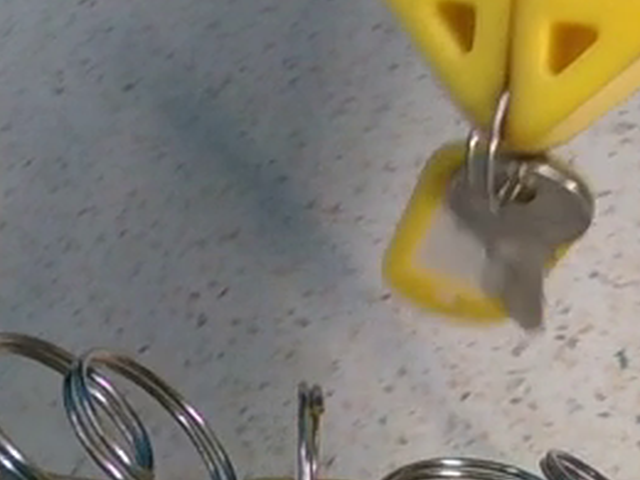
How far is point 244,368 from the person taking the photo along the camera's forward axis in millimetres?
303

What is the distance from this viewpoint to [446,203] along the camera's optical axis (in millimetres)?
117

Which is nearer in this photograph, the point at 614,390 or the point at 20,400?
the point at 614,390

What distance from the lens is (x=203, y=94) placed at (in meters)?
0.362

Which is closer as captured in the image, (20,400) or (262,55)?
(20,400)

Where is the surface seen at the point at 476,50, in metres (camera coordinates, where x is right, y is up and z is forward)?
(0.016, 0.020, 0.100)

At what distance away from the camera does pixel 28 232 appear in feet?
1.153

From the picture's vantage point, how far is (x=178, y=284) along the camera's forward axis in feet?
1.064

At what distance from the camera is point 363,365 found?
0.963 ft

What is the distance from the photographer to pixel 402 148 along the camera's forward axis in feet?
1.073

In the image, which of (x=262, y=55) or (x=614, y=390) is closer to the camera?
(x=614, y=390)

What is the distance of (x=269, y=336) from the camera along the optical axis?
12.07 inches

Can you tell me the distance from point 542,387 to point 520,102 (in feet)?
0.621

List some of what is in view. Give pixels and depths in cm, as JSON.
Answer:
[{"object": "yellow-headed key", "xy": [503, 235], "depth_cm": 11.7}]

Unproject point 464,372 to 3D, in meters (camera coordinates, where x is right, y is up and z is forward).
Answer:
(0.042, -0.039, 0.284)

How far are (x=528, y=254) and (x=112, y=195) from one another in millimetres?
254

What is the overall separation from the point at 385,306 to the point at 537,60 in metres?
0.207

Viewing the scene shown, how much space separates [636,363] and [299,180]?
0.125 metres
